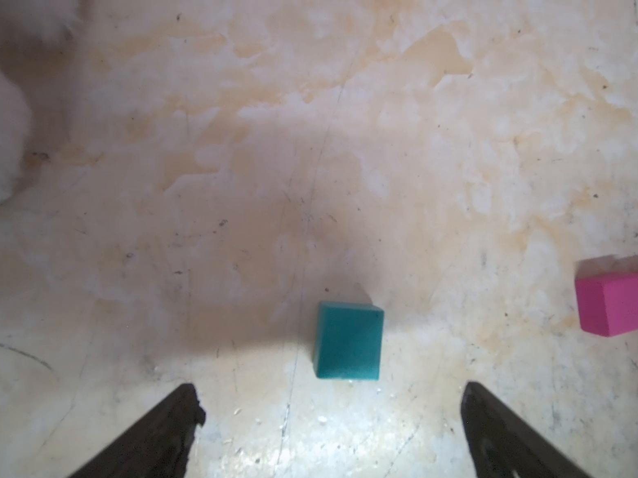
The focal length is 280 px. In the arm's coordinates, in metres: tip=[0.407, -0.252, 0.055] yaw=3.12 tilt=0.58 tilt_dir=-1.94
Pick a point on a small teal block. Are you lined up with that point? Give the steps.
Small teal block: at (346, 356)
Where the gripper would land: (313, 368)
Error right in the picture ≈ 0.015 m
Error up in the picture ≈ 0.004 m
Picture right, in the arm's axes = (cos(yaw), sin(yaw)) = (cos(3.12), sin(3.12)) = (-1.000, 0.022)
Picture up, in the arm's axes = (-sin(yaw), cos(yaw)) = (-0.022, -1.000)
Move = error right × picture right + error up × picture up = 0.015 × (-1.000, 0.022) + 0.004 × (-0.022, -1.000) = (-0.015, -0.004) m
New position = tip + move = (0.407, -0.252) + (-0.015, -0.004) = (0.392, -0.256) m
Distance to move = √((-0.015)² + (-0.004)²) = 0.016 m
Lined up (within 0.02 m)? 0.016 < 0.02, so yes
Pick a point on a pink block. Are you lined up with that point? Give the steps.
Pink block: at (610, 294)
Where the gripper would land: (313, 368)
Error right in the picture ≈ 0.170 m
Error up in the picture ≈ 0.027 m
Picture right, in the arm's axes = (cos(yaw), sin(yaw)) = (cos(3.12), sin(3.12)) = (-1.000, 0.022)
Picture up, in the arm's axes = (-sin(yaw), cos(yaw)) = (-0.022, -1.000)
Move = error right × picture right + error up × picture up = 0.170 × (-1.000, 0.022) + 0.027 × (-0.022, -1.000) = (-0.171, -0.023) m
New position = tip + move = (0.407, -0.252) + (-0.171, -0.023) = (0.236, -0.275) m
Distance to move = √((-0.171)² + (-0.023)²) = 0.173 m
Lined up (within 0.02 m)? 0.173 ≥ 0.02, so no
